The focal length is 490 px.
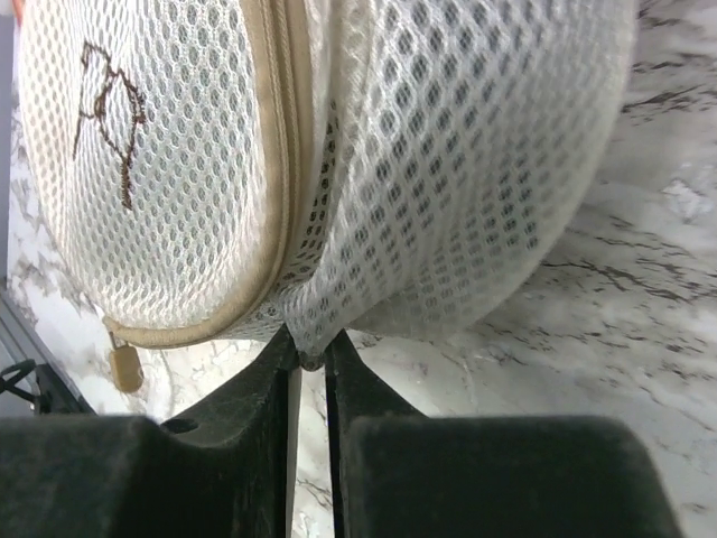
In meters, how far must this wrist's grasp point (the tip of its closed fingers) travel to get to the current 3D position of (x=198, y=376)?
0.169

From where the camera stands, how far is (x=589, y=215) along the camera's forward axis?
14.5 centimetres

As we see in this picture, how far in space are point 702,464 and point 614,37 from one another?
110mm

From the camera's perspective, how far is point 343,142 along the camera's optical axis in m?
0.098

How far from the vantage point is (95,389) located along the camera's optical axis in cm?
39.5

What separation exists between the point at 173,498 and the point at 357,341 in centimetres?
16.8

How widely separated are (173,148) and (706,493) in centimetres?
16.5

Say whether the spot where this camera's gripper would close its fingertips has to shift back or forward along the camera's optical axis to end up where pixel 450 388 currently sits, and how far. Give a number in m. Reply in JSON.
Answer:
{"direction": "forward", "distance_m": 0.029}

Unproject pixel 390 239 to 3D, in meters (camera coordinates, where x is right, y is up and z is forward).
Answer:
(0.007, 0.006, 0.105)

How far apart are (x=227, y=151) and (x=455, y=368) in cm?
11.1

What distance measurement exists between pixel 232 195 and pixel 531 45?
70 millimetres

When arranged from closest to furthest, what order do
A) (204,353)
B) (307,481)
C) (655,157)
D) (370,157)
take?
(370,157), (655,157), (307,481), (204,353)

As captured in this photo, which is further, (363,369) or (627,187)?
(627,187)

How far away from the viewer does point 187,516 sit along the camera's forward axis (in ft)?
0.136

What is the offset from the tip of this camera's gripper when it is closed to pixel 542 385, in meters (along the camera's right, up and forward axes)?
(0.073, -0.017, 0.008)

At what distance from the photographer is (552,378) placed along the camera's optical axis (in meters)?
0.154

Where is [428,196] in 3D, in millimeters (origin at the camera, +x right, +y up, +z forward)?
(14, 15, 102)

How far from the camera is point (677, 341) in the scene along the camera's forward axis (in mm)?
133

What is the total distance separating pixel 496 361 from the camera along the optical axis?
16.6 cm

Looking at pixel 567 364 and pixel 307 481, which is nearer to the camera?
pixel 567 364

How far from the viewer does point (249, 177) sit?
108 millimetres

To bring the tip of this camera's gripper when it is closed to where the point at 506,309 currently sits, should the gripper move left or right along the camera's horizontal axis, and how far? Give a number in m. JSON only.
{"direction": "right", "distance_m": 0.063}

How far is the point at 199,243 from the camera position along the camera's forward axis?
125 millimetres

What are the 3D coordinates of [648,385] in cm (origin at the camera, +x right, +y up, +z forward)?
(8.0, -3.2, 13.8)

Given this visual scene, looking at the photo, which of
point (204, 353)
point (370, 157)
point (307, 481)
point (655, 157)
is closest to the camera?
point (370, 157)

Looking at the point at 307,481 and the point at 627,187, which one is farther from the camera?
the point at 307,481

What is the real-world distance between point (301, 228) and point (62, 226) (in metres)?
0.109
